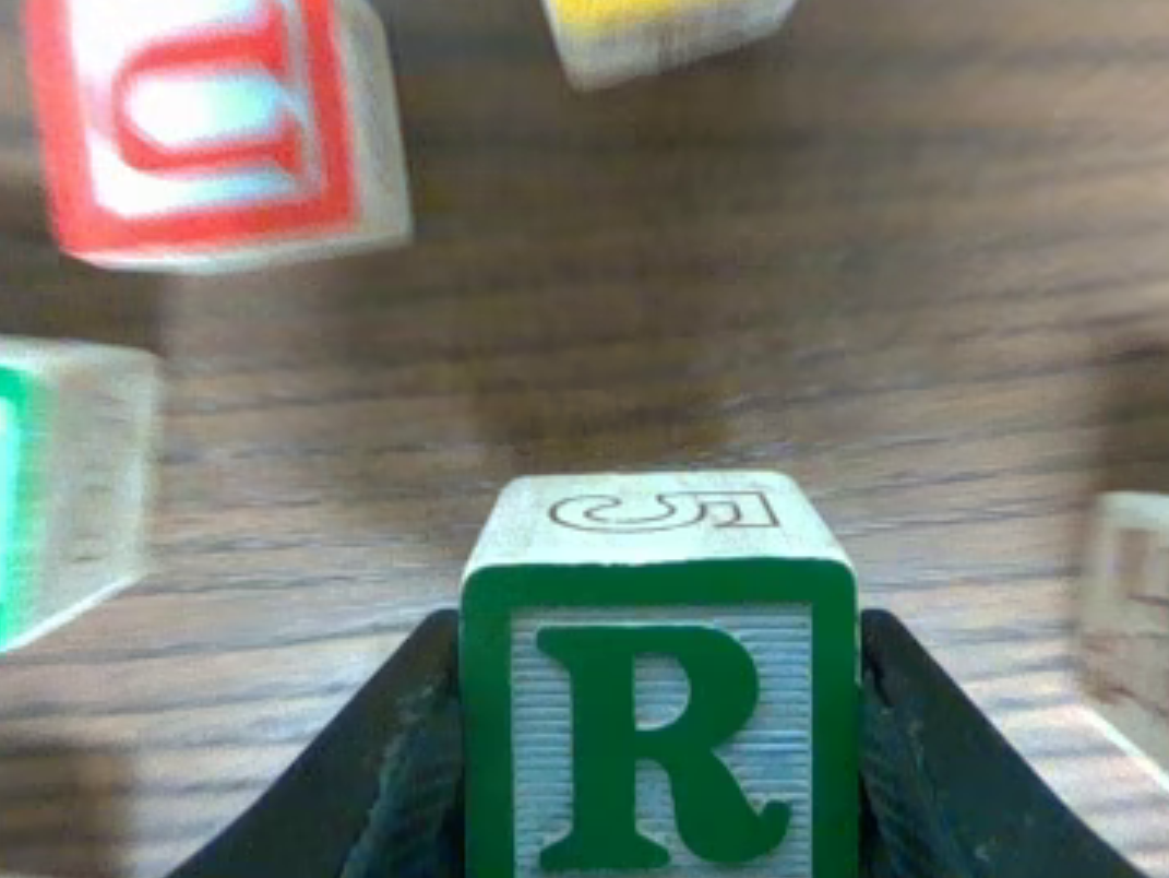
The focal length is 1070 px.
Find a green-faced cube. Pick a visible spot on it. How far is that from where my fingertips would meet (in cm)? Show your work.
Where the fingertips would meet: at (633, 676), depth: about 9.5 cm
Green-faced cube: at (659, 627), depth: about 7.9 cm
Forward = object depth - fingertip depth = 7.9 - 9.5 = -1.6 cm
Right of the fingertips: about 0.2 cm
Down from the fingertips: about -0.9 cm
Total distance = sqrt(forward^2 + right^2 + down^2) = sqrt((-1.6)^2 + 0.2^2 + (-0.9)^2) = 1.8 cm
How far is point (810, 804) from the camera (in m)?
0.08
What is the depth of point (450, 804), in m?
0.08
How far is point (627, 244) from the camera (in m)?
0.14
